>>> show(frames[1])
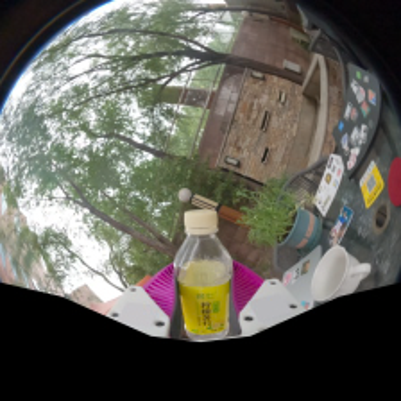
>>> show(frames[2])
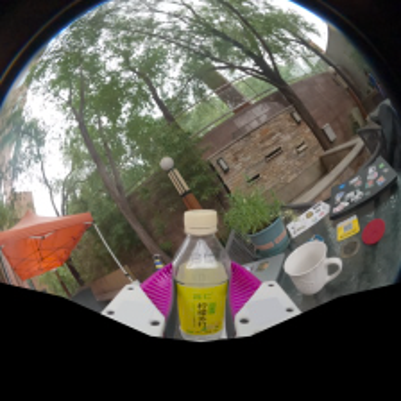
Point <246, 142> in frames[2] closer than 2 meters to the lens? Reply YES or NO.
NO

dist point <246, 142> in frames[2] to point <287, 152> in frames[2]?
They're about 1.0 meters apart.

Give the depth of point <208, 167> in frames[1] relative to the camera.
The camera is 3.1 meters from point <208, 167> in frames[1].

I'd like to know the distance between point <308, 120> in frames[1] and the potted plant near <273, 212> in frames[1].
3.3 meters or so.

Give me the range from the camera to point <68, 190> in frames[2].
Depth: 2.9 meters.

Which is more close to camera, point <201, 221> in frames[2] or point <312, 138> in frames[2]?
The nearer one is point <201, 221> in frames[2].

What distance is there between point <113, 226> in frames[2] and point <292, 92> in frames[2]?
I get 5.3 meters.

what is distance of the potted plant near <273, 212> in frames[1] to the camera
It's 0.6 meters away.

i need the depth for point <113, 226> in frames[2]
It's roughly 3.1 meters from the lens.

